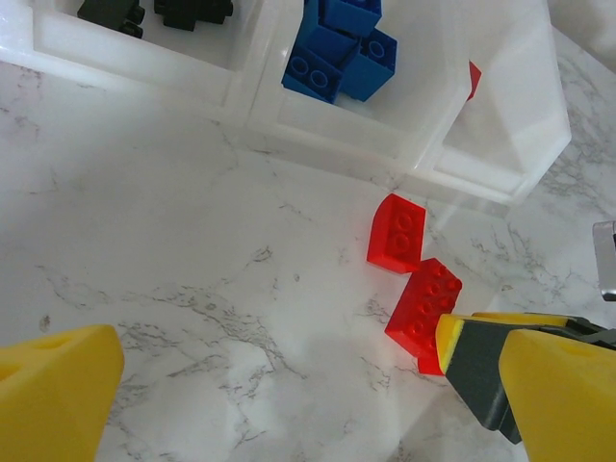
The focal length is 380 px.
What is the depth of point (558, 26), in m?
0.528
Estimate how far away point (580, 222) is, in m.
0.409
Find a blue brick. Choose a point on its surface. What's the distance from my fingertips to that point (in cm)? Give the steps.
Where the fingertips would meet: pixel (310, 346), depth ≈ 9.5 cm
Blue brick: pixel (356, 16), depth ≈ 23.7 cm
Ahead = object depth - fingertip depth = 23.7 - 9.5 = 14.2 cm
Right of the fingertips ≈ 3.1 cm
Down from the fingertips ≈ -16.4 cm
Straight-line distance = sqrt(ahead^2 + right^2 + down^2) = sqrt(14.2^2 + 3.1^2 + (-16.4)^2) = 21.9 cm
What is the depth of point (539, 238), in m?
0.368
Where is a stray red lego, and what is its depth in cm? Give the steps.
Location: (397, 236)
Edges: (391, 271), (403, 198)
Size in the image = sqrt((403 - 391)^2 + (271 - 198)^2) = 74 px
Actual size ≈ 5.2 cm
Distance = focal length * actual size / size in the image = 380 * 5.2 / 74 = 26.7 cm
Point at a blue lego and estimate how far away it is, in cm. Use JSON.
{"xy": [371, 67], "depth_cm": 26.3}
